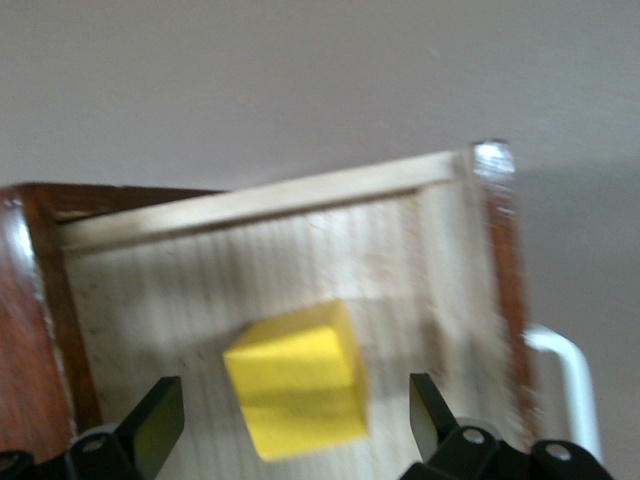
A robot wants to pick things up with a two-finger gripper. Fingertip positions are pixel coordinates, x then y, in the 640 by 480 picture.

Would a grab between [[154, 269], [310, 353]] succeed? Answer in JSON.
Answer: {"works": false, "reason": "finger_hits_object"}

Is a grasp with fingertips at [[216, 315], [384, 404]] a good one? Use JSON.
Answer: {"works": true}

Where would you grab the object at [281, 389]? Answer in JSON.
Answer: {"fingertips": [[224, 390], [371, 347]]}

